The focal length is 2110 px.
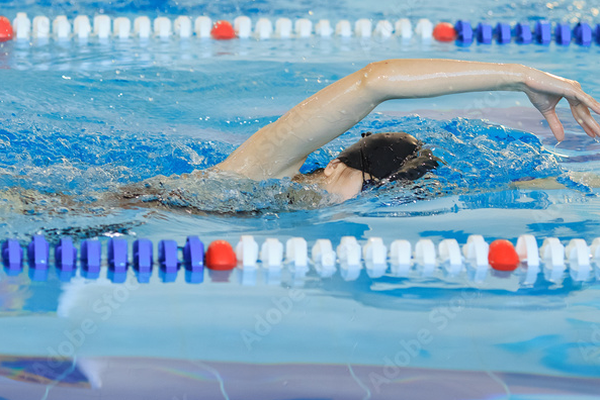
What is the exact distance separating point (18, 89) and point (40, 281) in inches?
105

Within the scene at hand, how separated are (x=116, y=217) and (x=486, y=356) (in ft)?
4.72

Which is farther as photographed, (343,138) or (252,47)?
(252,47)

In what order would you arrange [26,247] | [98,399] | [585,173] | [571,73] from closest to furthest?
[98,399], [26,247], [585,173], [571,73]

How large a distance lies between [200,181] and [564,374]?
60.1 inches

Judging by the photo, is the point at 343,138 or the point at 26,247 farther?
the point at 343,138

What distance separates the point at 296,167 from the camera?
234 inches

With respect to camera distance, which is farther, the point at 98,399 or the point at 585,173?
the point at 585,173

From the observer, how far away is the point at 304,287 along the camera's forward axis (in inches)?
222

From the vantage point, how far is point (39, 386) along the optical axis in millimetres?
4817

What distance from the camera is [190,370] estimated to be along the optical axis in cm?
495

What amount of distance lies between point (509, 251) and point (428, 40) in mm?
3826

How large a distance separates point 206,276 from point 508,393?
1.10 meters

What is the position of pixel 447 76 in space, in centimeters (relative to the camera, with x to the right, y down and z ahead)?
(38, -32, 538)

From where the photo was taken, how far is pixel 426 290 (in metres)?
5.64

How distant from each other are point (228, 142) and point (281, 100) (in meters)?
0.90

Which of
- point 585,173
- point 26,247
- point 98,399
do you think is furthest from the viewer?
point 585,173

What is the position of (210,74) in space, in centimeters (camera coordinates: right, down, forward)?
(-37, -52, 874)

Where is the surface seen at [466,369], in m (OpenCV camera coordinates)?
(0.40, 0.40, 5.02)

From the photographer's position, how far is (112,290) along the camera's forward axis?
5.55 metres

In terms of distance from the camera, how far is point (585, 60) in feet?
30.5

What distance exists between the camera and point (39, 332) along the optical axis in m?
5.15

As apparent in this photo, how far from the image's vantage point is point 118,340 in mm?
5121
